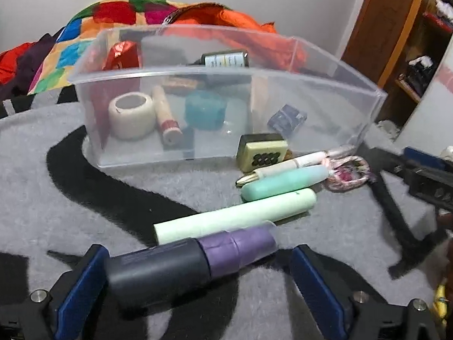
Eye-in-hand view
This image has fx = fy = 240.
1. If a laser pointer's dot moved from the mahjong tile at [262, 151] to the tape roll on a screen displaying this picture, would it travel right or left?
left
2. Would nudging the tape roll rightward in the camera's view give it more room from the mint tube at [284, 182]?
no
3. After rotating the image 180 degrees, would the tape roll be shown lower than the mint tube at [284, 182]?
yes
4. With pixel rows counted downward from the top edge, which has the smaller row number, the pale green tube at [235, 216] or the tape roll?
the tape roll
